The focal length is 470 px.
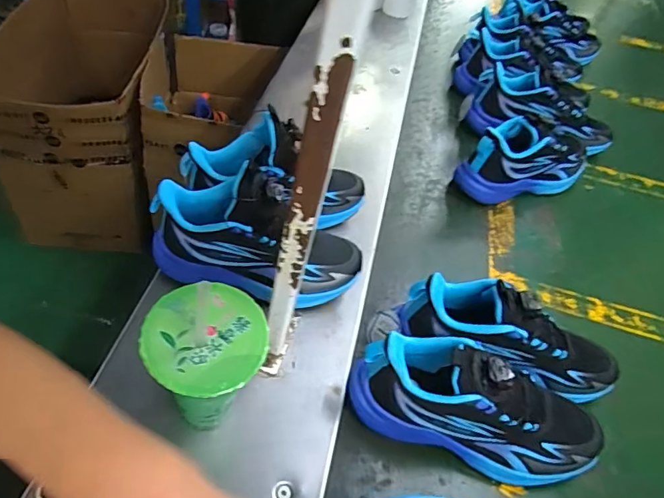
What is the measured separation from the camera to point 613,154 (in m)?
0.950

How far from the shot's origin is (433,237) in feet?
2.306

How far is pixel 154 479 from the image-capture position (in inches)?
8.34

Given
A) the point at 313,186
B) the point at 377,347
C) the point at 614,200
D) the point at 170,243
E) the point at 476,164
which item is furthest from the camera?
the point at 614,200

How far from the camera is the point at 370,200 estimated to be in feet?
2.133

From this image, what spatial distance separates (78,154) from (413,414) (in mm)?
976

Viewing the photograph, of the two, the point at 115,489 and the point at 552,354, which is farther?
the point at 552,354

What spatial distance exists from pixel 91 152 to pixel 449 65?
83.1 centimetres

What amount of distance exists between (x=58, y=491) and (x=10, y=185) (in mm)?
1255

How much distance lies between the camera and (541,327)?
49.2cm

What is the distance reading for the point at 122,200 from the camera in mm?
1195

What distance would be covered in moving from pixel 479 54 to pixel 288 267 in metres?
0.712

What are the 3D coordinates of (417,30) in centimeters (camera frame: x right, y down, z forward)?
(17.7, -47.2, 105.0)

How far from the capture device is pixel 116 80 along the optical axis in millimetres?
1636

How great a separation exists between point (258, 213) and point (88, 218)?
98.5cm

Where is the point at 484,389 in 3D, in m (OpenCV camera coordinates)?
(0.126, 0.119, 0.426)

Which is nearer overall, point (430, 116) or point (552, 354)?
point (552, 354)

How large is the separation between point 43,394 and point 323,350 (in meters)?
0.302

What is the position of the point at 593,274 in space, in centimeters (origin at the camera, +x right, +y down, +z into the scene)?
(34.7, 3.4, 70.0)

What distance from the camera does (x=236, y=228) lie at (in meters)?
0.453

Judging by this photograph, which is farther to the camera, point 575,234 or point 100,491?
point 575,234

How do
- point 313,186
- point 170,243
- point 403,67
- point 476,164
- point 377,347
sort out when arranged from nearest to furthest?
1. point 313,186
2. point 377,347
3. point 170,243
4. point 476,164
5. point 403,67

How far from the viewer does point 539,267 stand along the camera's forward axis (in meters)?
0.680
